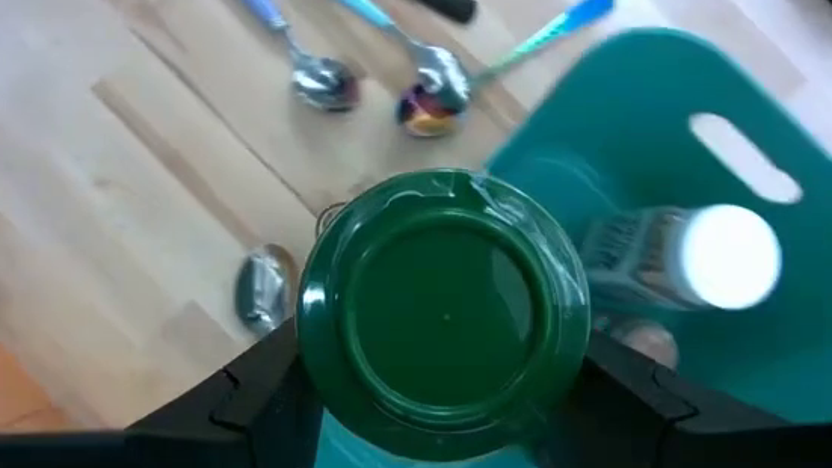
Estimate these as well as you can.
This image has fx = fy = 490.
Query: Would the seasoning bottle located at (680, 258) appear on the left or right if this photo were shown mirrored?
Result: Left
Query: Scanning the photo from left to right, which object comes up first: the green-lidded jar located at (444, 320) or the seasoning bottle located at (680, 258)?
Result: The green-lidded jar
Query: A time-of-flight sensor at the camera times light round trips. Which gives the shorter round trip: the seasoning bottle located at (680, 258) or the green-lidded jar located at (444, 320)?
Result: The green-lidded jar
